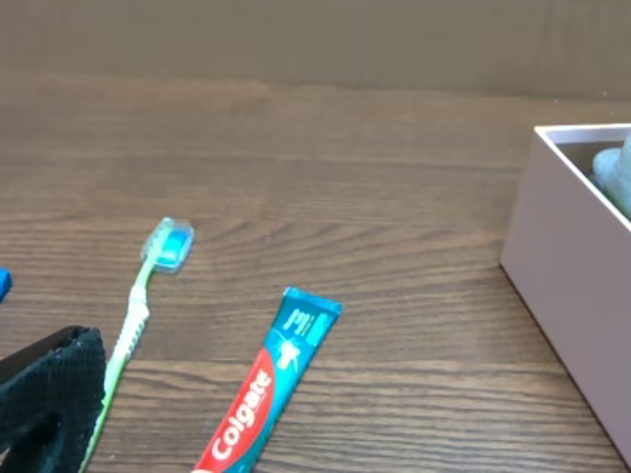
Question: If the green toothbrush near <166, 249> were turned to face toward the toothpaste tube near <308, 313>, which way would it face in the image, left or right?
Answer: right

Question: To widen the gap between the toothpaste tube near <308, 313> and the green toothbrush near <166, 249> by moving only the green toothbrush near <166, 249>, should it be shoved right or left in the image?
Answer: left

